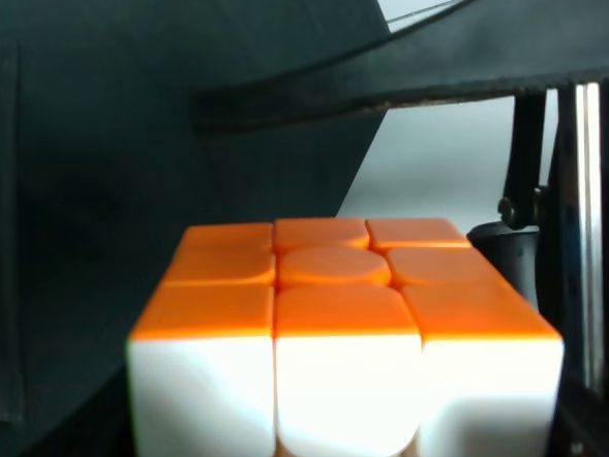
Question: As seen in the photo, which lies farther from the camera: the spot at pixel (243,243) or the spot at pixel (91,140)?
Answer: spot at pixel (91,140)

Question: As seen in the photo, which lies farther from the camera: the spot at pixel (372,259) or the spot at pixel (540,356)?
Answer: spot at pixel (372,259)

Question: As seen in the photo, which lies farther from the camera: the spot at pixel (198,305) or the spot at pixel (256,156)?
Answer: spot at pixel (256,156)

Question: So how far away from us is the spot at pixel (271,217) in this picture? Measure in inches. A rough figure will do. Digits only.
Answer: 18

